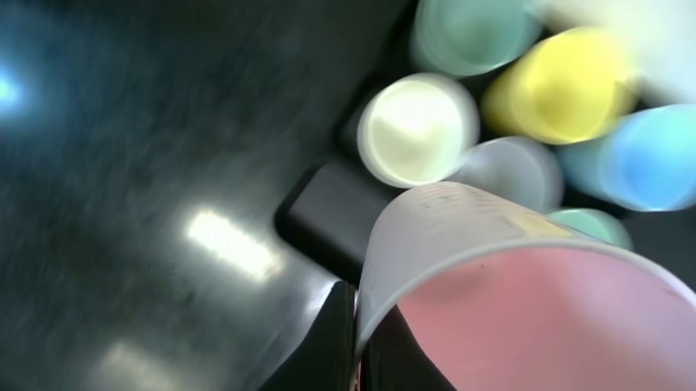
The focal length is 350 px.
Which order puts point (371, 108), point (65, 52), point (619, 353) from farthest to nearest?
point (65, 52)
point (371, 108)
point (619, 353)

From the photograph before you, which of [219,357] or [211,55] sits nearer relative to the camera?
[211,55]

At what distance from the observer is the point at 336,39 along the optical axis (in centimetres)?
31.6

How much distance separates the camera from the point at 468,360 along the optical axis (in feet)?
0.42

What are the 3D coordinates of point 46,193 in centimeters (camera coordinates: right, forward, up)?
(-27.6, 32.7, 0.2)

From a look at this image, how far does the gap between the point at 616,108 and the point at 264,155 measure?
0.28 m

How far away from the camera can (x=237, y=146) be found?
0.33m

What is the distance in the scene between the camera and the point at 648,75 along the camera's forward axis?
26.9 centimetres

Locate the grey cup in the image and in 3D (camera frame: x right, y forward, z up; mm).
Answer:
(509, 173), at (128, 266, 17)

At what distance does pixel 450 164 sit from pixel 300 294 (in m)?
0.19

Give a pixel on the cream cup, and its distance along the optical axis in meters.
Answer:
(419, 128), 0.257 meters

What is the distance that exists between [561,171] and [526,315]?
0.21 metres

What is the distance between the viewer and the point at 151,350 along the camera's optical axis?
34.8cm

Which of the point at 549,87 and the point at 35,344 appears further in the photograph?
the point at 35,344

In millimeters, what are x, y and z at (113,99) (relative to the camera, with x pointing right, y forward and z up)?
(-207, 319, 89)

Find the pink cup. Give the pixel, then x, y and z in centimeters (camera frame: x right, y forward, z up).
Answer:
(511, 315), at (6.6, 13.4, -4.6)

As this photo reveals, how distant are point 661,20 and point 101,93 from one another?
44.7 centimetres

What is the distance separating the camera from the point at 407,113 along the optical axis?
0.25 meters

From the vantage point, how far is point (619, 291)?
103 millimetres

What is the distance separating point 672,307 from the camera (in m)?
0.09
